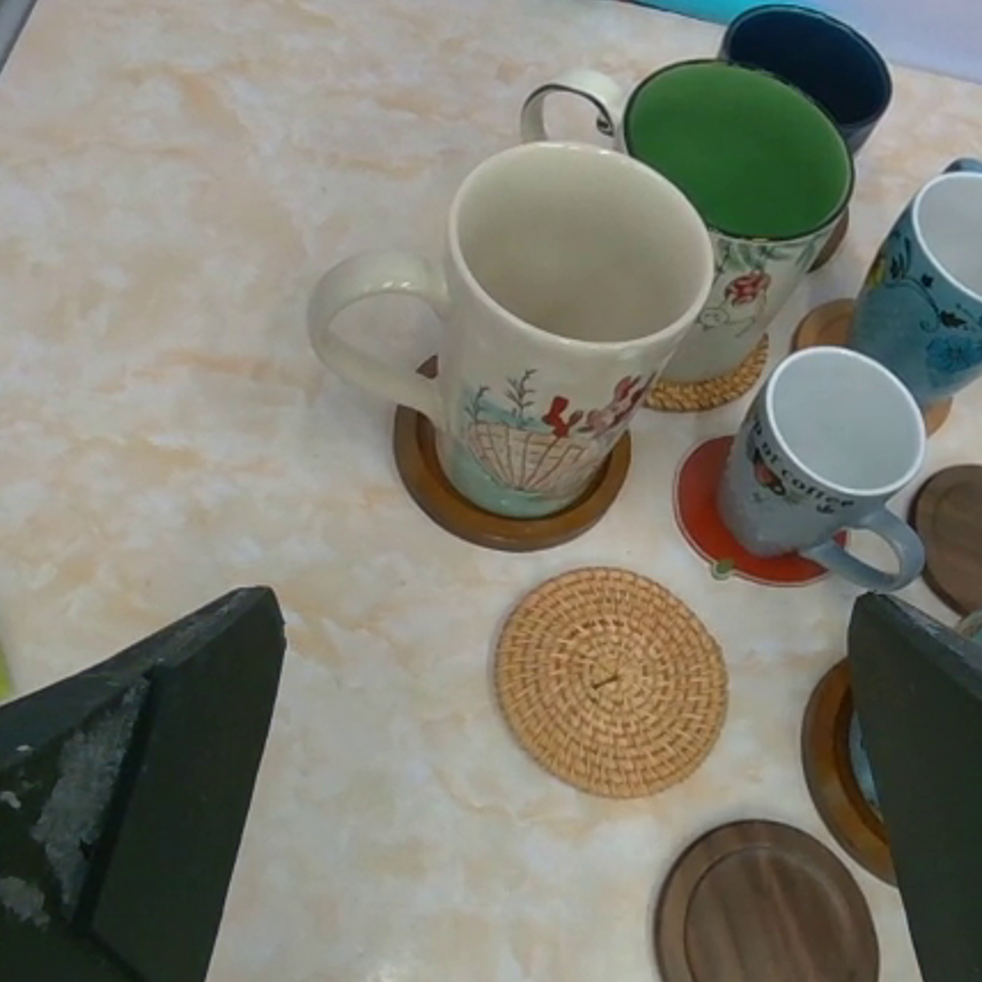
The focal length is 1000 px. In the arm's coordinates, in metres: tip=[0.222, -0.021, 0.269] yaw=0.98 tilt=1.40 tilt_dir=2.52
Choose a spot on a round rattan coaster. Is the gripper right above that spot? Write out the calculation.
Round rattan coaster: at (611, 684)
Spot straight below the gripper: (423, 882)
Gap right in the image ≈ 0.072 m
Gap up in the image ≈ 0.080 m
Image right, in the arm's axes = (cos(yaw), sin(yaw)) = (cos(0.98), sin(0.98)) = (0.557, 0.830)
Image up, in the arm's axes = (-sin(yaw), cos(yaw)) = (-0.830, 0.557)
Move = gap right × image right + gap up × image up = 0.072 × (0.557, 0.830) + 0.080 × (-0.830, 0.557) = (-0.026, 0.104) m
Goal = tip + move = (0.222, -0.021) + (-0.026, 0.104) = (0.196, 0.083) m
Distance to move = √((-0.026)² + 0.104²) = 0.107 m
Lined up (within 0.02 m)? 0.107 ≥ 0.02, so no
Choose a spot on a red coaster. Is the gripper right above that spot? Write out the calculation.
Red coaster: at (788, 570)
Spot straight below the gripper: (423, 882)
Gap right in the image ≈ 0.157 m
Gap up in the image ≈ 0.140 m
Image right, in the arm's axes = (cos(yaw), sin(yaw)) = (cos(0.98), sin(0.98)) = (0.557, 0.830)
Image up, in the arm's axes = (-sin(yaw), cos(yaw)) = (-0.830, 0.557)
Move = gap right × image right + gap up × image up = 0.157 × (0.557, 0.830) + 0.140 × (-0.830, 0.557) = (-0.029, 0.208) m
Goal = tip + move = (0.222, -0.021) + (-0.029, 0.208) = (0.193, 0.187) m
Distance to move = √((-0.029)² + 0.208²) = 0.210 m
Lined up (within 0.02 m)? 0.210 ≥ 0.02, so no
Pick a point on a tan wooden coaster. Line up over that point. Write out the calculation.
Tan wooden coaster: at (694, 398)
Spot straight below the gripper: (423, 882)
Gap right in the image ≈ 0.116 m
Gap up in the image ≈ 0.229 m
Image right, in the arm's axes = (cos(yaw), sin(yaw)) = (cos(0.98), sin(0.98)) = (0.557, 0.830)
Image up, in the arm's axes = (-sin(yaw), cos(yaw)) = (-0.830, 0.557)
Move = gap right × image right + gap up × image up = 0.116 × (0.557, 0.830) + 0.229 × (-0.830, 0.557) = (-0.125, 0.224) m
Goal = tip + move = (0.222, -0.021) + (-0.125, 0.224) = (0.097, 0.203) m
Distance to move = √((-0.125)² + 0.224²) = 0.257 m
Lined up before moving (within 0.02 m)? 0.257 ≥ 0.02, so no
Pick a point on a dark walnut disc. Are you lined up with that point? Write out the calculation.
Dark walnut disc: at (767, 944)
Spot straight below the gripper: (423, 882)
Gap right in the image ≈ 0.132 m
Gap up in the image ≈ -0.019 m
Image right, in the arm's axes = (cos(yaw), sin(yaw)) = (cos(0.98), sin(0.98)) = (0.557, 0.830)
Image up, in the arm's axes = (-sin(yaw), cos(yaw)) = (-0.830, 0.557)
Move = gap right × image right + gap up × image up = 0.132 × (0.557, 0.830) + (-0.019) × (-0.830, 0.557) = (0.089, 0.099) m
Goal = tip + move = (0.222, -0.021) + (0.089, 0.099) = (0.311, 0.078) m
Distance to move = √(0.089² + 0.099²) = 0.133 m
Lined up (within 0.02 m)? 0.133 ≥ 0.02, so no
